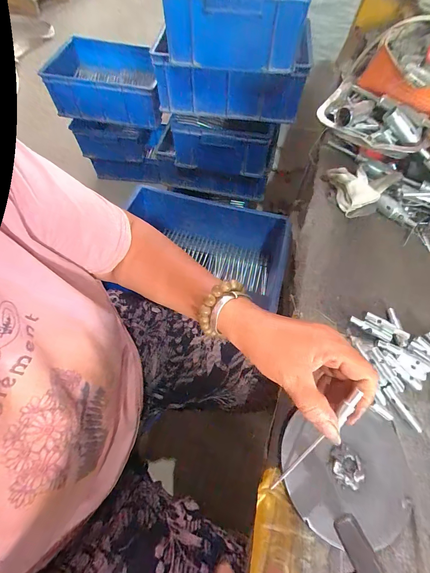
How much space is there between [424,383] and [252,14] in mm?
675

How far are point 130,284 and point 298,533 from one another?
323 mm

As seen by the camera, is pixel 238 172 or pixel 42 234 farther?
pixel 238 172

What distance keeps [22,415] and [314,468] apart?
0.878 feet

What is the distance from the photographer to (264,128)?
2.590 feet

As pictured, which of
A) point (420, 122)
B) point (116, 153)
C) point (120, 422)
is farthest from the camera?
point (116, 153)

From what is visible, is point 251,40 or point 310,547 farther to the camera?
point 251,40

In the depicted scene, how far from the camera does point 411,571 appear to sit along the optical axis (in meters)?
0.250

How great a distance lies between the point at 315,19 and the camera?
80.0cm

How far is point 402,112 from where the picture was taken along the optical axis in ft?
1.421

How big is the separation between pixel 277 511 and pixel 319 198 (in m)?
0.407

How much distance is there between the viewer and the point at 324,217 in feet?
1.409

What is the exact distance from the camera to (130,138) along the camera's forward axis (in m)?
1.063

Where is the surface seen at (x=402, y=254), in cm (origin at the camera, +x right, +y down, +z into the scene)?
(30.4, -5.2, 45.6)

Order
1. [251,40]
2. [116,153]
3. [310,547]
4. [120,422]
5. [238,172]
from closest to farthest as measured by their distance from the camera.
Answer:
[310,547], [120,422], [251,40], [238,172], [116,153]

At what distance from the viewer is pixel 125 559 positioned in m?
0.331

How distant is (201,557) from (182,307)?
0.976 feet

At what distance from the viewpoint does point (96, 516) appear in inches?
14.39

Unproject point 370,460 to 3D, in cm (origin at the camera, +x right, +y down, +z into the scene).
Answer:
(15.5, 17.4, 28.1)

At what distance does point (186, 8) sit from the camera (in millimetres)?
537

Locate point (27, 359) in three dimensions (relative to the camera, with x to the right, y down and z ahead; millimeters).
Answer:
(-153, 60, 230)

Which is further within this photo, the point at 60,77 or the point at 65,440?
the point at 60,77

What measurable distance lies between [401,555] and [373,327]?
215 mm
